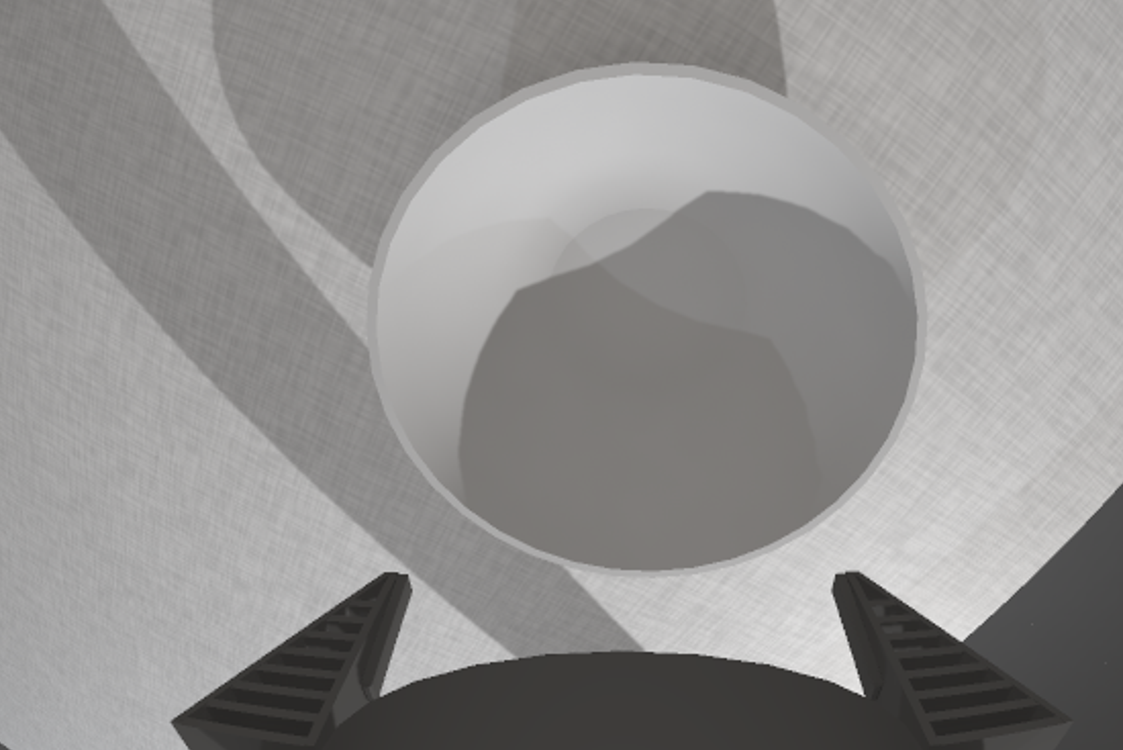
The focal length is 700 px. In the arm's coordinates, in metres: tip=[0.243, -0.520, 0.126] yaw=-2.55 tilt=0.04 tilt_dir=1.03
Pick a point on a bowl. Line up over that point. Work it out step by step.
Bowl: at (646, 319)
Spot straight below the gripper: (634, 323)
Offset right in the picture ≈ 0.004 m
Offset up in the picture ≈ 0.001 m
Picture right, in the arm's axes = (cos(yaw), sin(yaw)) = (cos(-2.55), sin(-2.55)) = (-0.830, -0.558)
Picture up, in the arm's axes = (-sin(yaw), cos(yaw)) = (0.558, -0.830)
Move = offset right * picture right + offset up * picture up = 0.004 * (-0.830, -0.558) + 0.001 * (0.558, -0.830) = (-0.003, -0.003) m
Target = tip + move = (0.243, -0.520) + (-0.003, -0.003) = (0.240, -0.523) m
Distance to move = sqrt((-0.003)^2 + (-0.003)^2) = 0.004 m
Lined up to begin with (within 0.02 m)? 0.004 < 0.02, so yes
